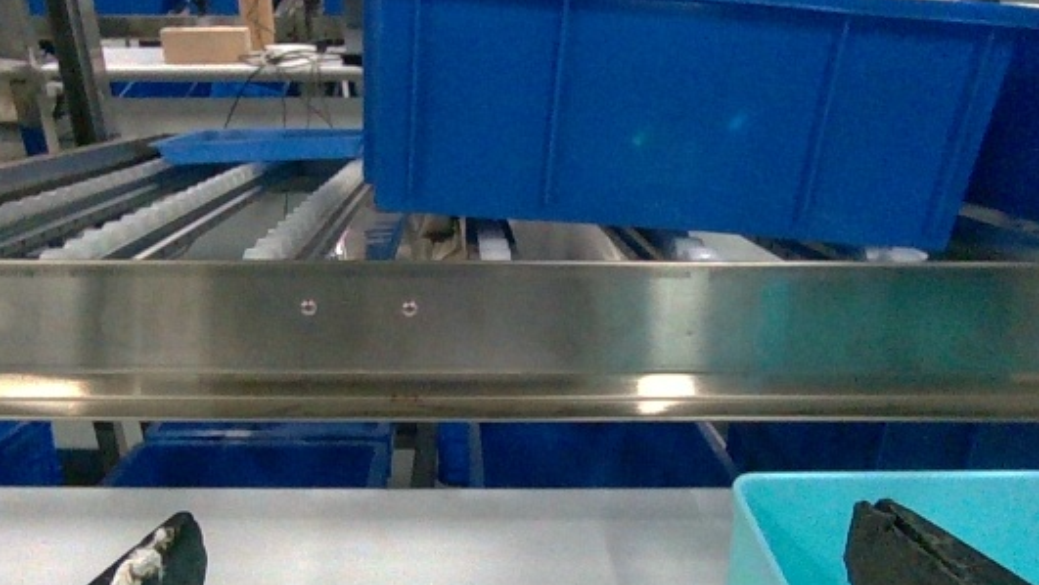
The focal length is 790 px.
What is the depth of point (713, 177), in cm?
58.2
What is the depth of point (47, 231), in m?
0.76
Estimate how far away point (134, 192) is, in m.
0.98
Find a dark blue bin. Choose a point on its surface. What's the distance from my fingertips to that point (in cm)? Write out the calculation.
Where the fingertips would meet: at (534, 538), depth ≈ 10.0 cm
Dark blue bin: at (767, 114), depth ≈ 56.0 cm
Forward = object depth - fingertip depth = 56.0 - 10.0 = 46.0 cm
Right of the fingertips ≈ 20.6 cm
Down from the fingertips ≈ -19.8 cm
Straight-line distance = √(forward² + right² + down²) = √(46.0² + 20.6² + (-19.8)²) = 54.2 cm
